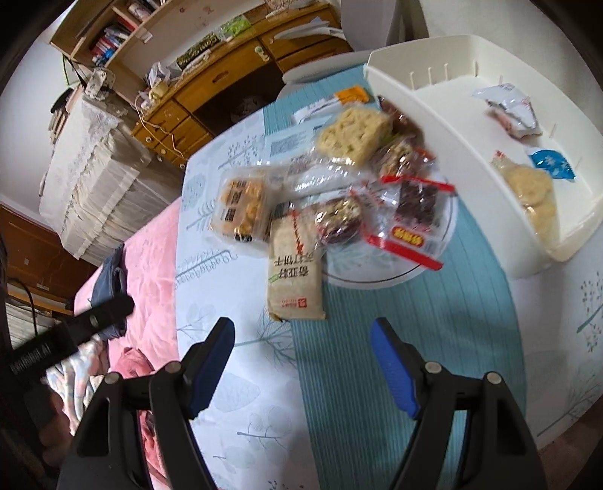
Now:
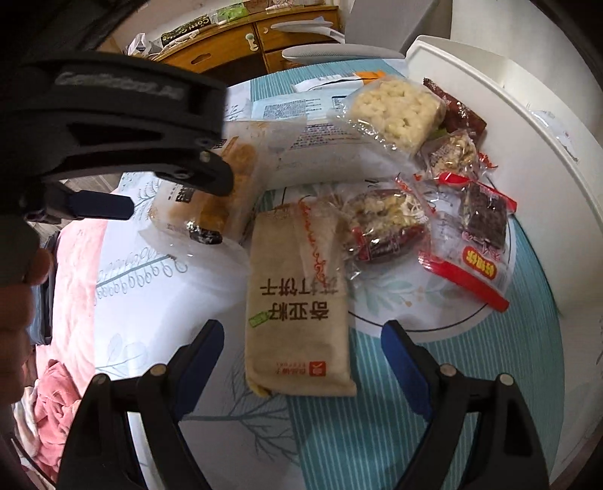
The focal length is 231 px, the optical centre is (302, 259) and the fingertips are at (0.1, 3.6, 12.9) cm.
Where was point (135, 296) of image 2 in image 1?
[205, 278]
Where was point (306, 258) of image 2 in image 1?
[295, 243]
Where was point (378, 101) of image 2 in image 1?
[333, 135]
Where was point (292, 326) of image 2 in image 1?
[289, 280]
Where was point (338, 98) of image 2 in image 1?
[317, 128]
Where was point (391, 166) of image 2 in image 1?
[350, 177]
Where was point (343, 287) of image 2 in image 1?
[316, 257]
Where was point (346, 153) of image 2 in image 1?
[320, 174]
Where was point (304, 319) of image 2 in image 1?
[296, 276]
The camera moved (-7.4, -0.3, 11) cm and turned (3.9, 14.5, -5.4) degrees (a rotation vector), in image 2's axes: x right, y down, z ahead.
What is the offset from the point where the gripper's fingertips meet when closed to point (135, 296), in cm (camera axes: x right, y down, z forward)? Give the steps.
Match in image 1: (205, 278)
Lens distortion: too large to triangulate
Depth by eye ≈ 17.4 cm
Right of the camera ≈ -15.8 cm
Down from the camera ≈ 3.4 cm
From the fingertips = (right, down, depth) - fingertips = (-15.8, 3.4, 17.4) - (0.1, 3.6, 12.9) = (-15.9, -0.2, 4.5) cm
Between the fingers? no
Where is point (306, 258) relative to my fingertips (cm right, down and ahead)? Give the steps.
Match in image 1: (295, 243)
Lens distortion: small
Corrected for the turn = (295, 243) rotated by (-3.9, -14.5, 5.4) degrees = (236, 255)
Shift in x = 236 - 306 = -70 px
Pixels from centre = 236 - 302 = -66 px
Depth = (focal length * move right - pixels from centre * move ahead) / shift = (231 * (-7.4) - (-66) * 11) / (-70) = (-1709.4 - (-726)) / (-70) = -983.4 / (-70) = 14.0 cm
Right of the camera = (x - centre x) * depth / focal length = (306 - 302) * 14.0 / 231 = 0.2 cm
Down from the camera = (y - centre y) * depth / focal length = (258 - 259) * 14.0 / 231 = -0.1 cm
From the fingertips = (right, down, depth) - fingertips = (0.2, -0.1, 14.0) - (0.1, 3.6, 12.9) = (0.1, -3.7, 1.1) cm
Between the fingers? no
